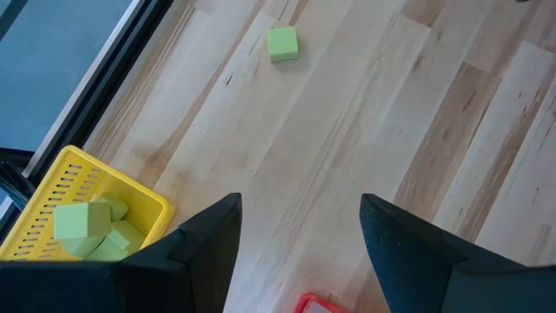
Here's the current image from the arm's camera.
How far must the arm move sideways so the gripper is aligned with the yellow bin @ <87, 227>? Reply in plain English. My estimate is 17.4 centimeters left.
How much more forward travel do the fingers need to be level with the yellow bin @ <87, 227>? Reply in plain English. 10.5 centimeters or so.
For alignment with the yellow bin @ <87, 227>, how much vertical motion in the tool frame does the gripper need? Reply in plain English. Nudge it 8.0 centimeters down.
